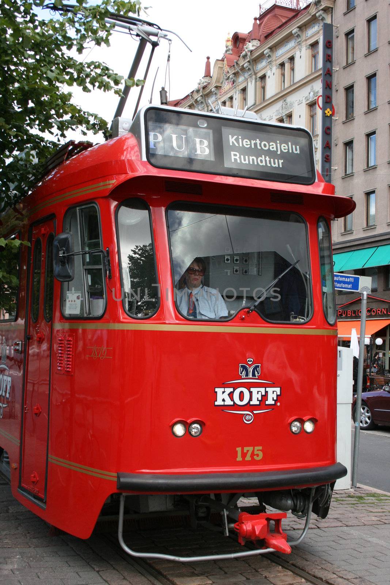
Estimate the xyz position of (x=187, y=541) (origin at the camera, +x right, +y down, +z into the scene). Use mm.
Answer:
(-68, 2209, 6387)

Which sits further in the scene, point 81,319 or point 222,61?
point 222,61

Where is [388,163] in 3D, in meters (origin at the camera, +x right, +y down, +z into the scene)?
(9.17, -6.13, 34.16)

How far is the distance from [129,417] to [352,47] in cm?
3620

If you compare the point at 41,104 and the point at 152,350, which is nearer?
the point at 152,350

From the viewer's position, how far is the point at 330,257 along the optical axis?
240 inches

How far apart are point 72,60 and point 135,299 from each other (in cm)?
485

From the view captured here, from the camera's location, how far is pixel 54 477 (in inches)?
229

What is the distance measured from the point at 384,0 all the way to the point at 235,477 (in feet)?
113

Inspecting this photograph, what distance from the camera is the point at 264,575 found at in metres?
5.55

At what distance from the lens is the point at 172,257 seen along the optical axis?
5383 mm

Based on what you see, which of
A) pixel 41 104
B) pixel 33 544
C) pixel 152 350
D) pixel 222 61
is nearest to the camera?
pixel 152 350

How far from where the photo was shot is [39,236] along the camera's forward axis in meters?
6.77

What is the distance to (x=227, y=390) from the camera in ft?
17.4

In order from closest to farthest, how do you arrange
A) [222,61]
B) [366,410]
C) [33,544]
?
1. [33,544]
2. [366,410]
3. [222,61]

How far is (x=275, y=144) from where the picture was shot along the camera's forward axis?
5930 millimetres

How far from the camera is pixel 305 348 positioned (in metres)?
5.67

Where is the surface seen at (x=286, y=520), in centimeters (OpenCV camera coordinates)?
(95, 236, 745)

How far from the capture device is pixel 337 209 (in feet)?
20.3

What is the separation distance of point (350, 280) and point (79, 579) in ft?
20.2

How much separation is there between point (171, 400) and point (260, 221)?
1.61 m

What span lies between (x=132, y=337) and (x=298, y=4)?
154 ft

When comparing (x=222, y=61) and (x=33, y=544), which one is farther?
(x=222, y=61)
